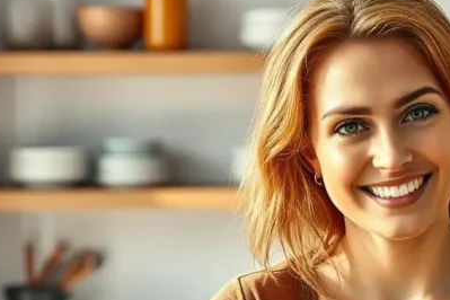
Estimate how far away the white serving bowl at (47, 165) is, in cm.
376.0
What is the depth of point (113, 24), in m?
3.758
